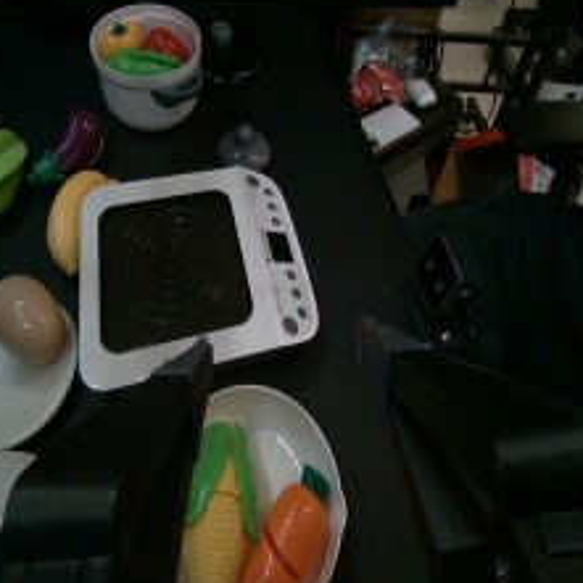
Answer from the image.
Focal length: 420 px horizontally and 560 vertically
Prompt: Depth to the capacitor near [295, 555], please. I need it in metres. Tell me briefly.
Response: I can't find the capacitor in this picture.

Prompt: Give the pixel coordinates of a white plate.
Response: [275, 431]

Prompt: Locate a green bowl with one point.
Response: I can't tell, because I don't see any green bowl.

